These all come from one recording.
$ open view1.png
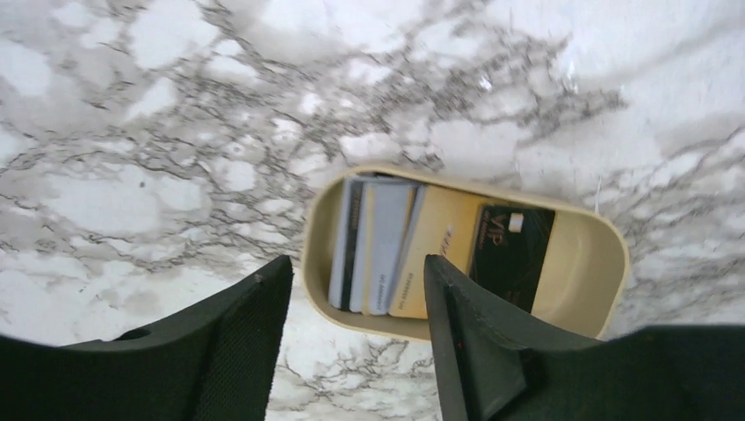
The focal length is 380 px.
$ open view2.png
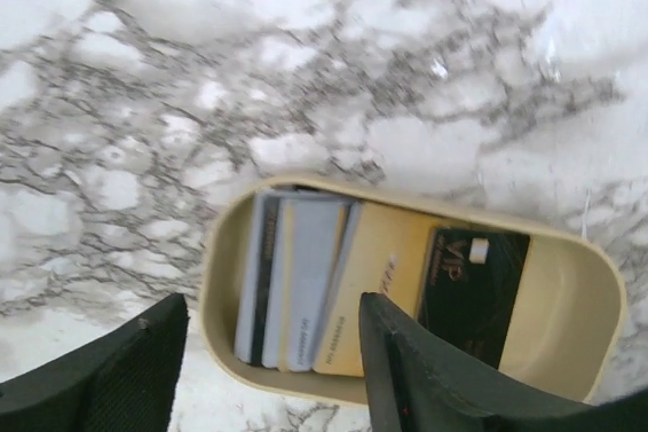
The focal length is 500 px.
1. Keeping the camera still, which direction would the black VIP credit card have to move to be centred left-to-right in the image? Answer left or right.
left
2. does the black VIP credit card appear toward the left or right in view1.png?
right
